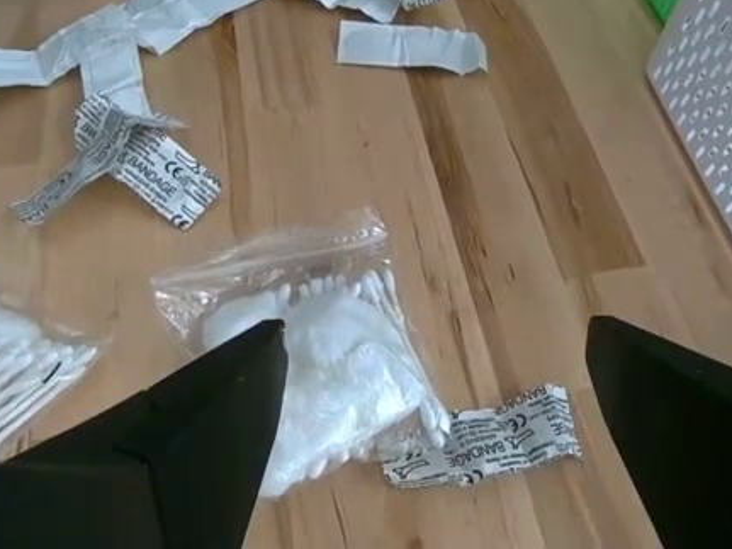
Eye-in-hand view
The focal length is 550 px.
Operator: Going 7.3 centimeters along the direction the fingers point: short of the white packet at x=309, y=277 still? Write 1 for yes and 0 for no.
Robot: 1
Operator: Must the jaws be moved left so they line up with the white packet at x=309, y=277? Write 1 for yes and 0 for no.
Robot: 1
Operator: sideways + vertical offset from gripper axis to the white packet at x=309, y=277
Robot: 4.7 centimeters to the left and 4.1 centimeters down
